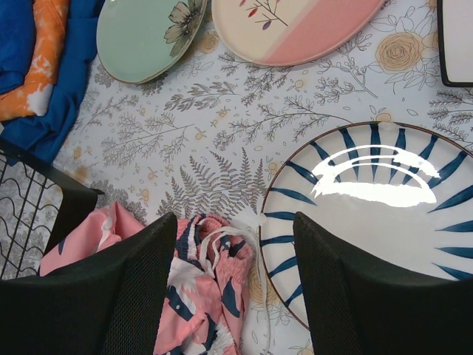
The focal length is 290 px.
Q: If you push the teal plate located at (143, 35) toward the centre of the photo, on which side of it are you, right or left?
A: Left.
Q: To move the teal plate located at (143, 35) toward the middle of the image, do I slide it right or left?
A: Right.
